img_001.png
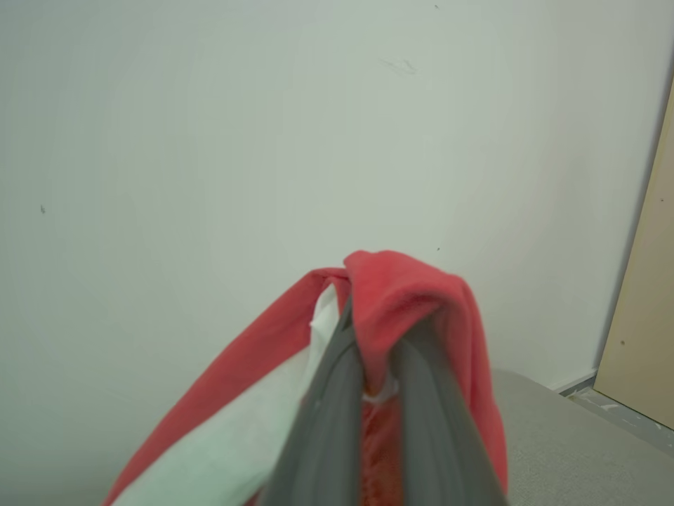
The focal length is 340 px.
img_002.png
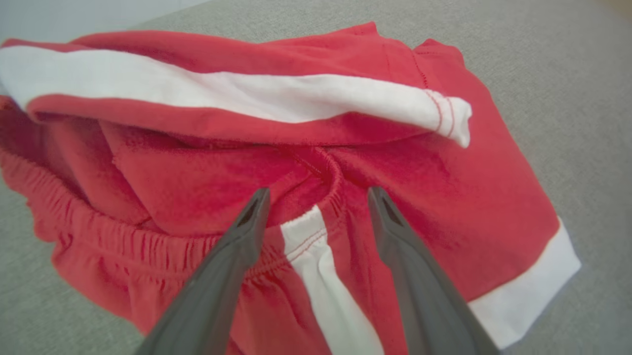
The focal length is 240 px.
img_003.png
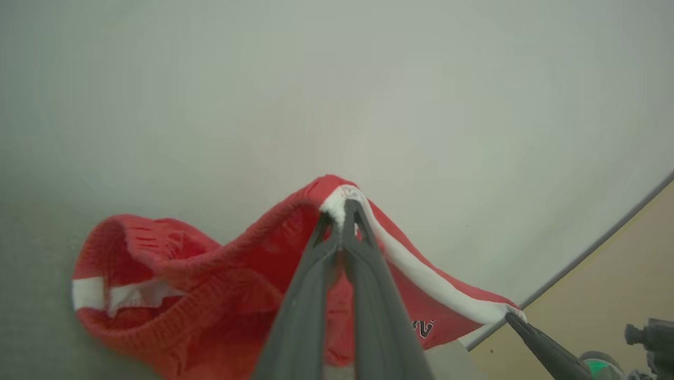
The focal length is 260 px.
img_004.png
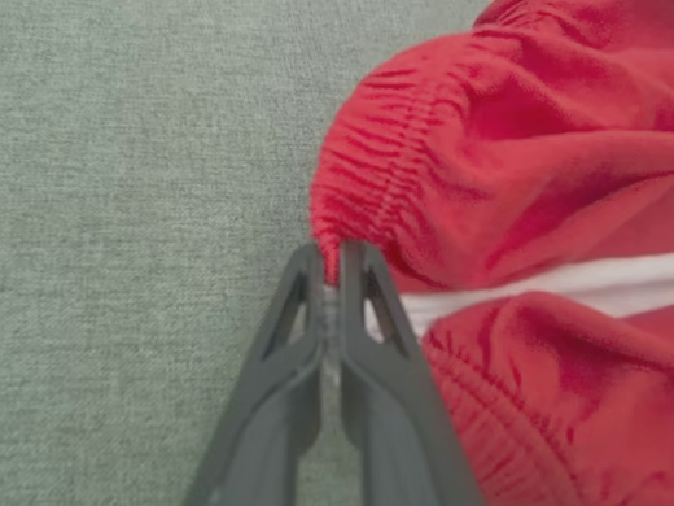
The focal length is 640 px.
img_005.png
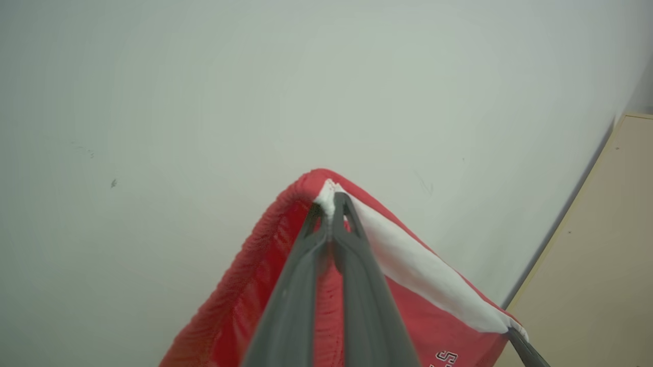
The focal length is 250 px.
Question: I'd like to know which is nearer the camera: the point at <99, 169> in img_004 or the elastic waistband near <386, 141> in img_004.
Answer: the elastic waistband near <386, 141> in img_004

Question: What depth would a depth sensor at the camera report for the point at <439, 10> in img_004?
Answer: about 23.4 cm

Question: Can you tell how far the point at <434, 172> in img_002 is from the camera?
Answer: about 13.1 cm

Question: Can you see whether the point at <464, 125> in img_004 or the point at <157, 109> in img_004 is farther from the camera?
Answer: the point at <157, 109> in img_004

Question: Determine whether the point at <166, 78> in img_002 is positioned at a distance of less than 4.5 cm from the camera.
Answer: no

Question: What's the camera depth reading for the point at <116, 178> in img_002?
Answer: about 11.7 cm

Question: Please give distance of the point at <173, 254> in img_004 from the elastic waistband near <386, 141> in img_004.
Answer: about 6.4 cm

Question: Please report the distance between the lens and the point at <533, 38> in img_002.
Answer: about 23.3 cm

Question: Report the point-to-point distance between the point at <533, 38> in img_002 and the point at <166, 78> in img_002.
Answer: about 33.6 cm

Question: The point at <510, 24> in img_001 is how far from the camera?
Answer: about 59.5 cm

